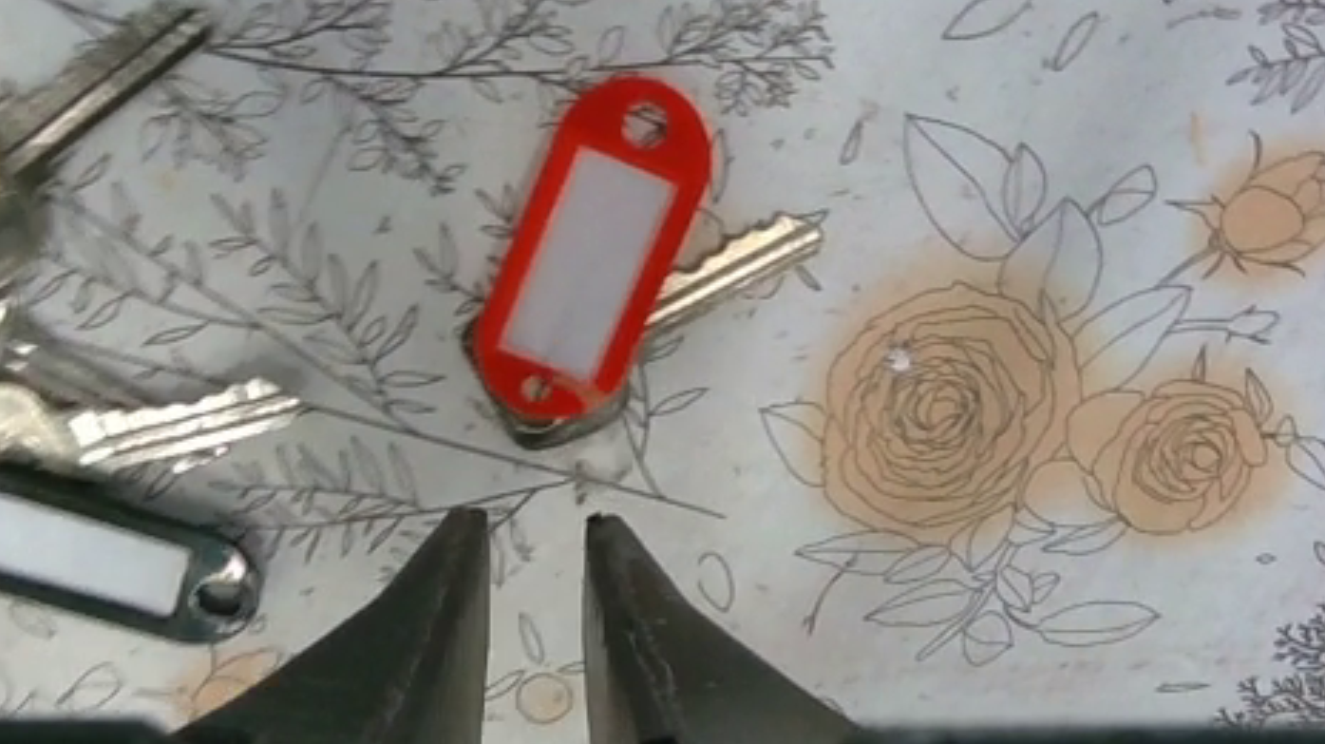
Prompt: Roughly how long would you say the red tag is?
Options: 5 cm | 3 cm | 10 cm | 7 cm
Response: 5 cm

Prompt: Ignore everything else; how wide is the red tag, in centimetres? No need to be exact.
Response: 2 cm

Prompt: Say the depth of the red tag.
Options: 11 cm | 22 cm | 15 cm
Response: 15 cm

